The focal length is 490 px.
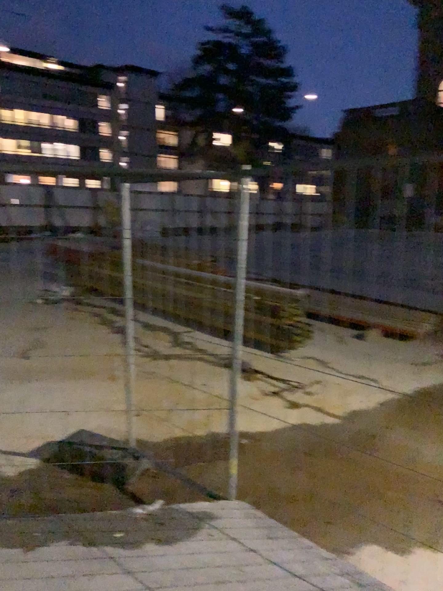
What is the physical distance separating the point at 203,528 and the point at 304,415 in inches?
80.2

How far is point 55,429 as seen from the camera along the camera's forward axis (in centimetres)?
384

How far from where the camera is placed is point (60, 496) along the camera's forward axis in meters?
2.80

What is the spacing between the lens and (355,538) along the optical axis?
105 inches

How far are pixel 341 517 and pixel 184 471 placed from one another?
107 cm

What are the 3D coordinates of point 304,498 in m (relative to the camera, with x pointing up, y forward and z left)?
(-1.29, 3.03, -0.52)

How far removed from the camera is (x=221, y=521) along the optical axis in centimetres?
240

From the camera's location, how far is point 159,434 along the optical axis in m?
3.84

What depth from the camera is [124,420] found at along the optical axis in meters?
3.95

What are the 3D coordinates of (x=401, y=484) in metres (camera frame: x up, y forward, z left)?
(-1.29, 3.22, -1.19)

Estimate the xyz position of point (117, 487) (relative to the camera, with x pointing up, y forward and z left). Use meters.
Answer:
(-1.24, 3.06, 0.64)

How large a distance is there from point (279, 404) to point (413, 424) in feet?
3.72

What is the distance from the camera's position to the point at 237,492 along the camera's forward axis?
3.13 m

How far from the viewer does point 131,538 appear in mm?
2307

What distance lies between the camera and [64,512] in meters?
2.60
